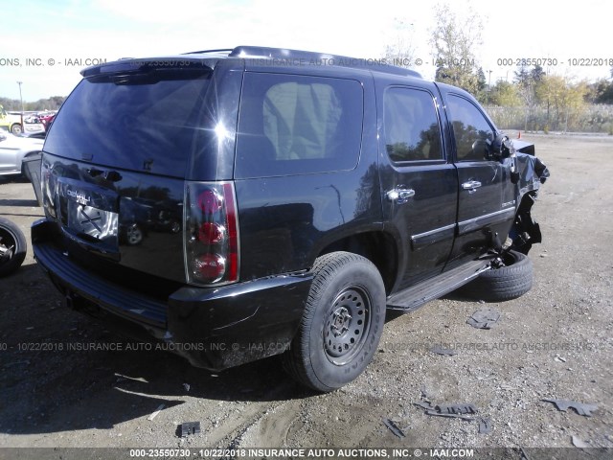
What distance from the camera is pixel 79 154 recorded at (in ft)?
10.1

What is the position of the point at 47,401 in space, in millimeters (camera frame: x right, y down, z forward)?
(-1627, 1074, 3117)

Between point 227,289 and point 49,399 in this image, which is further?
point 49,399

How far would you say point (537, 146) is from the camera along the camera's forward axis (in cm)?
2386

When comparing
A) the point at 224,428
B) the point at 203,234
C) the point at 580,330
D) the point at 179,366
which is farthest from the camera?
the point at 580,330

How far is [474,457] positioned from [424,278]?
167 centimetres

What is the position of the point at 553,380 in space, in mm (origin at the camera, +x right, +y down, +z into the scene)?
(1721, 1053, 3465)

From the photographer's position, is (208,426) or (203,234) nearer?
(203,234)

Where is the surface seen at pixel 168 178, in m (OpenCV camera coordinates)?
(-0.71, -0.26, 2.53)

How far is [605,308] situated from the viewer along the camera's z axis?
15.6 ft

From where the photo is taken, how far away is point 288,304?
2.76 m

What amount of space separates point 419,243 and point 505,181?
1645mm

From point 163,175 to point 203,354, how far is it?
0.95 meters

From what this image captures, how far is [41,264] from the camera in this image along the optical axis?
343 cm

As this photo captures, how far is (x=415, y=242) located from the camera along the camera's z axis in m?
3.68

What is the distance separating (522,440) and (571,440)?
288 millimetres

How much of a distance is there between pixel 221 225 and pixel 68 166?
1325 mm

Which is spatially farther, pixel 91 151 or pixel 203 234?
pixel 91 151

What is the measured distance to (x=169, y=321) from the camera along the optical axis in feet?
8.32

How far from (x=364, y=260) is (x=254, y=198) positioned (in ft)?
3.36

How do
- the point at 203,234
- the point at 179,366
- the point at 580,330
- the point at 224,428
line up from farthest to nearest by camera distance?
the point at 580,330
the point at 179,366
the point at 224,428
the point at 203,234

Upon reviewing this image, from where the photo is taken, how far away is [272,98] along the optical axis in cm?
279

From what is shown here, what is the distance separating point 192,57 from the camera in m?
2.80
